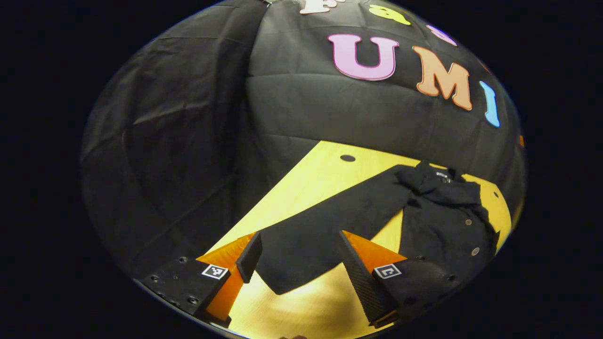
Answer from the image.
> which is deeper the surface at [346, 219] or the surface at [289, 151]
Answer in a sentence.
The surface at [289, 151] is the more distant one.
> Which is further into the scene, the surface at [207, 207] or the surface at [288, 208]? Answer in a sentence.
The surface at [207, 207], it's more distant.
> which of the surface at [316, 220] and the surface at [346, 96] does the camera see from farther away
Answer in a sentence.
It's the surface at [346, 96].
> Measure how far the surface at [207, 207] and the surface at [288, 208] are from each other. Tell me briefly.
Around 16.7 inches, point to point.
> The surface at [387, 79] — depth? Tell me briefly.
Roughly 16.5 inches from the viewpoint.
